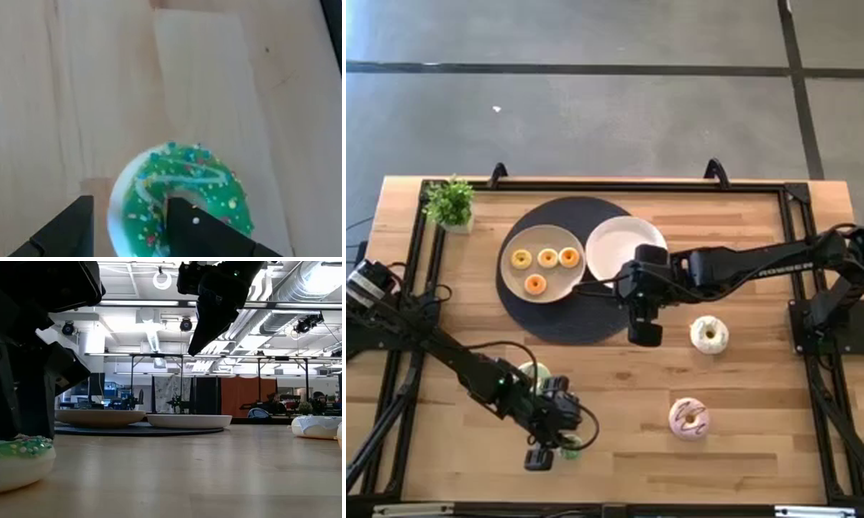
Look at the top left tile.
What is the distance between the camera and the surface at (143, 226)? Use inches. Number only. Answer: 4.1
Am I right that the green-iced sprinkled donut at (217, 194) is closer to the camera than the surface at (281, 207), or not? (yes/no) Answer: Yes.
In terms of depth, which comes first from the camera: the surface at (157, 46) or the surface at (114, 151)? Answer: surface at (114, 151)
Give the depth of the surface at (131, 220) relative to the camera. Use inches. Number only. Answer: 4.1
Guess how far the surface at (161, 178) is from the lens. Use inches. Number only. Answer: 4.3
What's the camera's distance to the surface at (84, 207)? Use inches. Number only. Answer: 3.6
